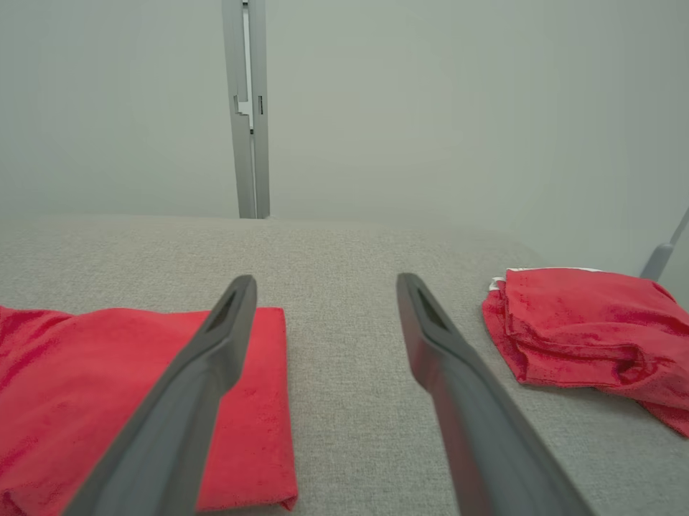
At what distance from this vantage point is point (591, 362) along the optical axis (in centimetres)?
27.5

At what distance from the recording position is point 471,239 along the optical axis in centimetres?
48.2

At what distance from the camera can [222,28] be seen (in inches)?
22.39

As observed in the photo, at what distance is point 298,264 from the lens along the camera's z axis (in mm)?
379

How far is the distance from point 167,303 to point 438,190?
0.60 m

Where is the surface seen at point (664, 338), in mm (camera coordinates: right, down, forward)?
(239, 60, 276)

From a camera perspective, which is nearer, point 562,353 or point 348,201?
point 562,353

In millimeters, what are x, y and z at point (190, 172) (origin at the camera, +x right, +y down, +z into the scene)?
(-310, -173, 683)

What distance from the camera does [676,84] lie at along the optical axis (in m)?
0.68

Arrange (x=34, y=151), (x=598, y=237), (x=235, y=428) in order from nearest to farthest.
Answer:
(x=235, y=428) < (x=34, y=151) < (x=598, y=237)

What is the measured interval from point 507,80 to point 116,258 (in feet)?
2.27

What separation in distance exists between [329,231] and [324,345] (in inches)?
7.76

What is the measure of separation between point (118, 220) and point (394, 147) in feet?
1.64

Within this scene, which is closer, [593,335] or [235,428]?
[235,428]

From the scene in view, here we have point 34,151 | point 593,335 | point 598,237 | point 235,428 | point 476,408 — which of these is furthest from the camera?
point 598,237

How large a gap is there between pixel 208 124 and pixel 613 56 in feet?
2.44

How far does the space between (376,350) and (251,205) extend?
527 mm

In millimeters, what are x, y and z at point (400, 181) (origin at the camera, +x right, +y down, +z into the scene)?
(113, -156, 734)

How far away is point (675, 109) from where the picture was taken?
70.8 centimetres

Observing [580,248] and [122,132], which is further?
[580,248]

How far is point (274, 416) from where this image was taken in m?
0.20

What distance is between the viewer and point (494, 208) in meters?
0.78

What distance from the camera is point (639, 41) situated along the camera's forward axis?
0.64 metres
